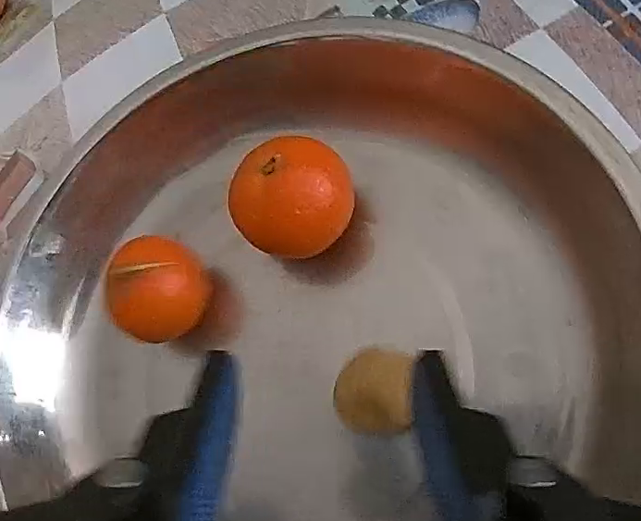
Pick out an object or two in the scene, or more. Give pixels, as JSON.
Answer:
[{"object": "small brown fruit", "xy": [374, 391]}]

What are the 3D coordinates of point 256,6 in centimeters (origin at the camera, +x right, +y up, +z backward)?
(-3.0, 11.7, -24.2)

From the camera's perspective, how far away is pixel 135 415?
196 mm

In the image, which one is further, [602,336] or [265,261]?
[265,261]

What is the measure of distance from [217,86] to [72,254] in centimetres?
8.7

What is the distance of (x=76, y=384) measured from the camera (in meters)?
0.204

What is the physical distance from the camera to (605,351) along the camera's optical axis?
0.145m

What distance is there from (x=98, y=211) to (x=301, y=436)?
0.115 m

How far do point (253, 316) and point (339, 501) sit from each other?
6.9cm

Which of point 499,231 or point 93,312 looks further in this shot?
point 93,312

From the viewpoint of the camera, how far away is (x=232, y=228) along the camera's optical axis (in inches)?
8.18

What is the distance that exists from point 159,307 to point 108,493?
11.3 centimetres

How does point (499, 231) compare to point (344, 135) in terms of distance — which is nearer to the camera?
point (499, 231)

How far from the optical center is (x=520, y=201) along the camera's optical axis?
0.558ft

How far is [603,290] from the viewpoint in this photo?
147 mm

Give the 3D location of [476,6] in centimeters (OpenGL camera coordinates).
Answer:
(6.3, 10.1, -20.4)

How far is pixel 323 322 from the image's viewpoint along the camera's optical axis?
7.33 inches

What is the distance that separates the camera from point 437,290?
177 mm
